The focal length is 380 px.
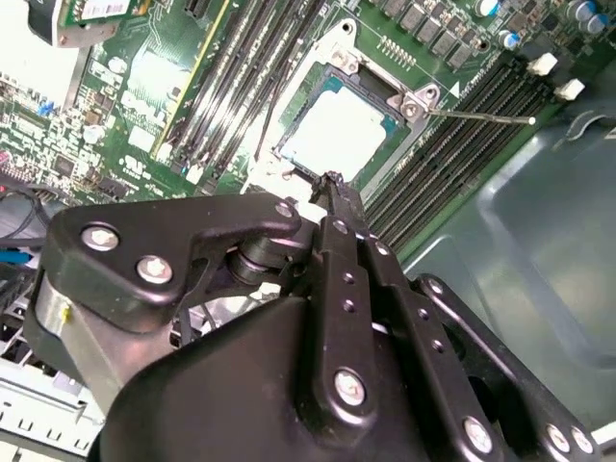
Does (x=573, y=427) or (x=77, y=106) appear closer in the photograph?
(x=573, y=427)

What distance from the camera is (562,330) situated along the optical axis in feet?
0.480

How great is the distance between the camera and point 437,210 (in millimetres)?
240

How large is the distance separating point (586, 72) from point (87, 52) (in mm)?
262

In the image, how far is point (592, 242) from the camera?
155mm

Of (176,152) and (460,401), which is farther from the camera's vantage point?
(176,152)

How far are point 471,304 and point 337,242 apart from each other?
0.115 metres

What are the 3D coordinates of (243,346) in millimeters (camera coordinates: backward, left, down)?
(-71, 12, 22)

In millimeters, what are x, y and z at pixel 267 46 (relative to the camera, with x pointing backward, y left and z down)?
(-195, 20, -93)

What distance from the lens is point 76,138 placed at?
0.229 m

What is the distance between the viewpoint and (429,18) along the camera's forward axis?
0.593ft

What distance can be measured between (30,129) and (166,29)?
0.359 feet

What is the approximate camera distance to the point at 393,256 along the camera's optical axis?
13.1 centimetres

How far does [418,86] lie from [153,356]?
18.9 centimetres

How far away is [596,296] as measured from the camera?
0.142 m

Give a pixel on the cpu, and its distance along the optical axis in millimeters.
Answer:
[340, 131], 210 millimeters

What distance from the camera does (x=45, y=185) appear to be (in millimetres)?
248

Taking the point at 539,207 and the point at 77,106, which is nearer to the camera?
the point at 539,207
